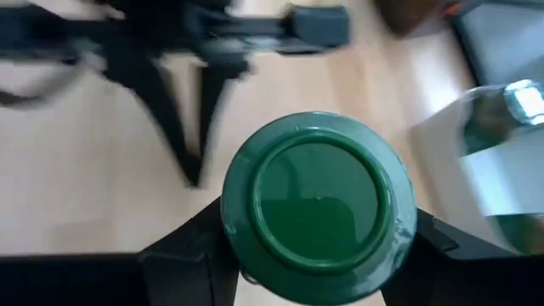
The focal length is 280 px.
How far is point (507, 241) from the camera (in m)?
0.255
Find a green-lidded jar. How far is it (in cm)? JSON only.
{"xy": [318, 204], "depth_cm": 6.5}
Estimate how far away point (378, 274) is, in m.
0.061
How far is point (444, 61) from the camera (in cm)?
39.9
